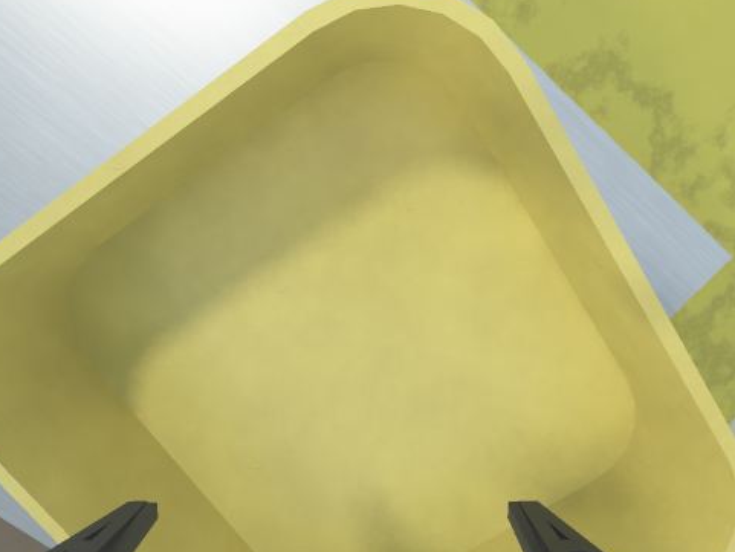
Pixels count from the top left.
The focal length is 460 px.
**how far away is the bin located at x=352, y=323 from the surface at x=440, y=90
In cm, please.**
I get 11.1 centimetres.

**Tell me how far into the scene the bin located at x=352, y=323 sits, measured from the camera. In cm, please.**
22.1 centimetres.

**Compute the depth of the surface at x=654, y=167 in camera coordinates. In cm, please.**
It's about 20.8 centimetres away.

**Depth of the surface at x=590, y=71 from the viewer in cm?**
The depth is 19.9 centimetres.

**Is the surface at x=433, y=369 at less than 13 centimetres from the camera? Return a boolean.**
false

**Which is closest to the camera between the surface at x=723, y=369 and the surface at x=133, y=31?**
The surface at x=133, y=31, it seems.

